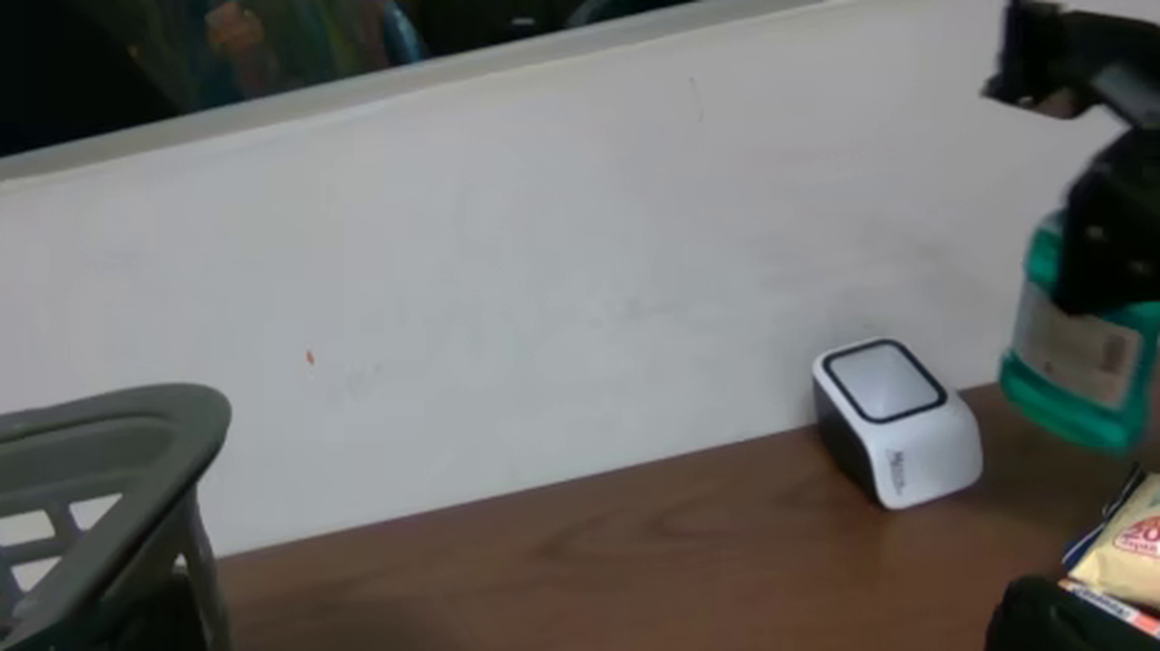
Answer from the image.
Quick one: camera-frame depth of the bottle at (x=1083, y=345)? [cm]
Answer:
38.0 cm.
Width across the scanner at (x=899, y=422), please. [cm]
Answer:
11.1 cm.
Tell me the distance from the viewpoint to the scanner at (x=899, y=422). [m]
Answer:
0.587 m.
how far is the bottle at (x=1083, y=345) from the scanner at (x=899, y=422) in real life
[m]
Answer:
0.216 m.
